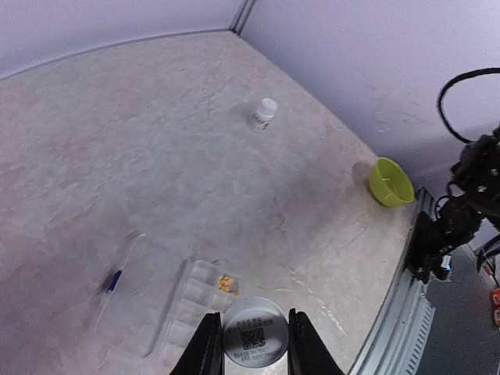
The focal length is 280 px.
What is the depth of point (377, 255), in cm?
44.0
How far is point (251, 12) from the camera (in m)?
0.74
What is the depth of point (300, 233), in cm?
39.9
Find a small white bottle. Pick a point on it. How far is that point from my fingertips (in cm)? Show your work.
Where the fingertips would meet: at (254, 324), depth ≈ 9.4 cm
Small white bottle: at (266, 109), depth ≈ 45.5 cm
Forward = object depth - fingertip depth = 45.5 - 9.4 = 36.1 cm
Right of the fingertips ≈ 2.6 cm
Down from the fingertips ≈ -18.3 cm
Distance = √(forward² + right² + down²) = √(36.1² + 2.6² + (-18.3)²) = 40.6 cm
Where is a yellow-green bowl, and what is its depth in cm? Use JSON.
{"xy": [389, 191], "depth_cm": 48.3}
